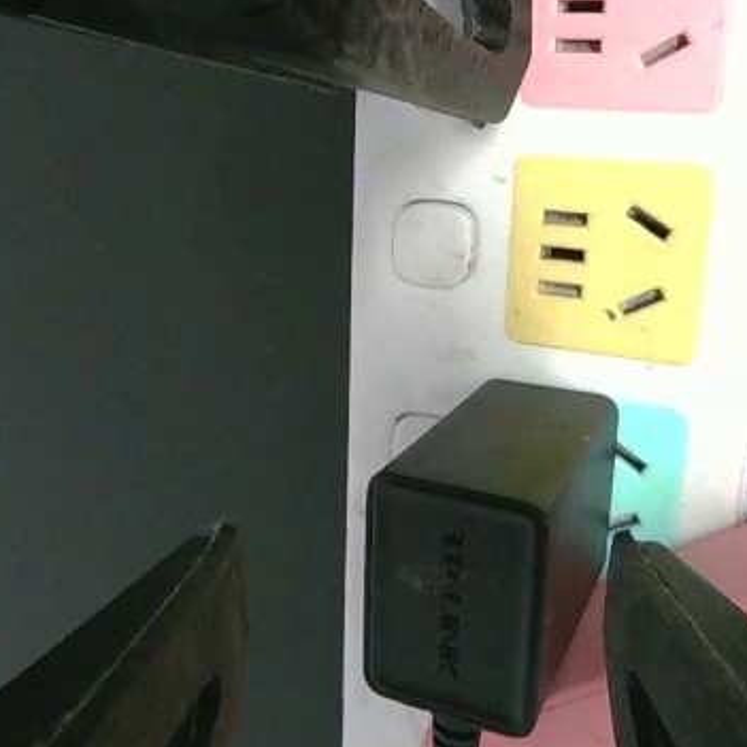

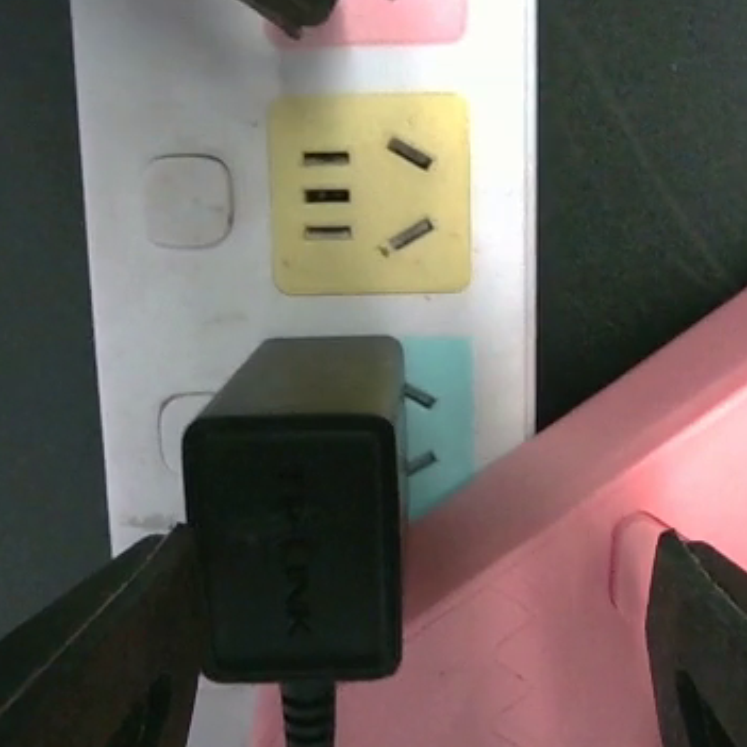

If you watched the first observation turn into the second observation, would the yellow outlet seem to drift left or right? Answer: Left.
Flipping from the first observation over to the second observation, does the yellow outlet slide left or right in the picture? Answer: Left.
